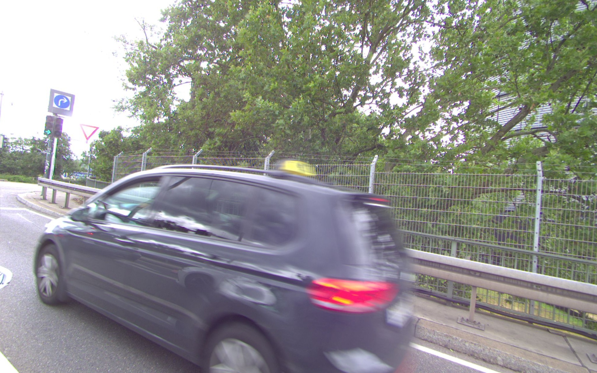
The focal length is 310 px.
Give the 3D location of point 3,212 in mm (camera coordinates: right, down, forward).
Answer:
(-8639, 485, 8957)

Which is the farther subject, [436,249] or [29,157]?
[29,157]

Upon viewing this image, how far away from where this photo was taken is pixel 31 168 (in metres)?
41.9

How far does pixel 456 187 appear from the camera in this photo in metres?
5.44

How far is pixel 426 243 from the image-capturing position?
1.99 metres

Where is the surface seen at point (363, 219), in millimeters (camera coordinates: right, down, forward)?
(368, 140, 1787)

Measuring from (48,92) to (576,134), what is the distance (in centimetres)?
1802

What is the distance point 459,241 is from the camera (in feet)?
15.5

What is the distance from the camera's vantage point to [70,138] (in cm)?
4436

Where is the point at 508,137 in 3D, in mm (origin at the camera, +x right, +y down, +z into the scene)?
(5032, -1341, 7411)

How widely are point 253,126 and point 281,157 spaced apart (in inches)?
50.3

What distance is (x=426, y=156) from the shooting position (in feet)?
23.0

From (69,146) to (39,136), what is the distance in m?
3.68

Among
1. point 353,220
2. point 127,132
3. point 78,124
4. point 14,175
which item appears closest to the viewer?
point 353,220

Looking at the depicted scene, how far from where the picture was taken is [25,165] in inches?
1623

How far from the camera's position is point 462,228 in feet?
18.4

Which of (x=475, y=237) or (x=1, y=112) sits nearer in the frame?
(x=475, y=237)

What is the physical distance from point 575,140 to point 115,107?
22716 mm

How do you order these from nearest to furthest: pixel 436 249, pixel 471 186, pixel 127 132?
pixel 436 249
pixel 471 186
pixel 127 132

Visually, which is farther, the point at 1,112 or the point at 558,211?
the point at 1,112

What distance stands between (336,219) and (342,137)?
6774 mm

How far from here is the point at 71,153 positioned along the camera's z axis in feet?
146

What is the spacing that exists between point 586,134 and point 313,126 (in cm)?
535
